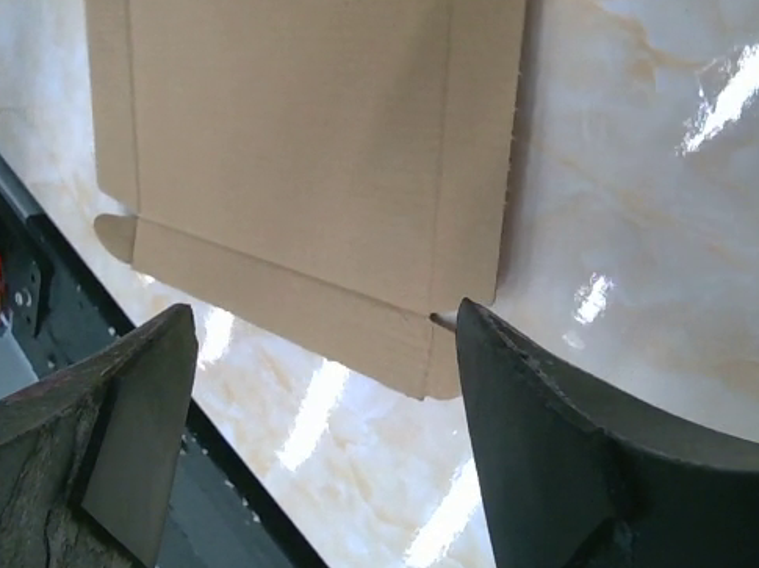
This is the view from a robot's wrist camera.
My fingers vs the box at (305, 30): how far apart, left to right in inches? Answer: 0.4 in left, roughly.
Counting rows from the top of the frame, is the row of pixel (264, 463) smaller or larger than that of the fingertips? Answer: The row number is larger for pixel (264, 463).
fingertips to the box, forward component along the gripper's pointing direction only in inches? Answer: Estimated 5.0 in.
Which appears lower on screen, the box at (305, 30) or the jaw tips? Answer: The jaw tips are lower in the image.
